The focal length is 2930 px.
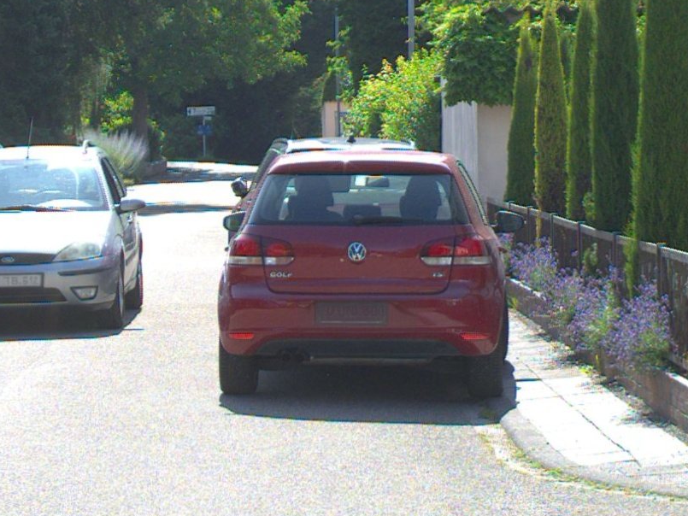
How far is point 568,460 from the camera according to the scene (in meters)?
14.7

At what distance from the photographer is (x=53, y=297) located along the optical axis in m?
23.5

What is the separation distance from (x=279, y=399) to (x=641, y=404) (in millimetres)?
2257

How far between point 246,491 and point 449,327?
14.0ft

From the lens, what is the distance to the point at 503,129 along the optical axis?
96.4 feet

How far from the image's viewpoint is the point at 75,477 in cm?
1347

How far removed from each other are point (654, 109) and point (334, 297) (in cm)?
311

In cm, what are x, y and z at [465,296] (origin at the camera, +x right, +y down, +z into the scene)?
(71, 22, 1720)

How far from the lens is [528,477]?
13883 mm

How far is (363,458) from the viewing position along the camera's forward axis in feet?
47.5

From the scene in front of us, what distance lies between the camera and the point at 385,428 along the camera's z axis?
16040 mm

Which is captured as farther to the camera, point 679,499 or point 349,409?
point 349,409

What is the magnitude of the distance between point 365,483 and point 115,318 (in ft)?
37.9

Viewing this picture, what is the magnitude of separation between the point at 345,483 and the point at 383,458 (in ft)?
3.46

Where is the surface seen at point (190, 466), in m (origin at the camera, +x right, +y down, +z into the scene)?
(-0.73, 0.99, 13.96)

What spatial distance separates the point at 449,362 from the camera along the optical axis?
56.8 feet

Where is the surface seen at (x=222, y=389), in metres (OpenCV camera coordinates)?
(-0.75, 0.81, 18.10)

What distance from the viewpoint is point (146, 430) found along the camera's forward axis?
15.7m

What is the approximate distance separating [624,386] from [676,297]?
170cm
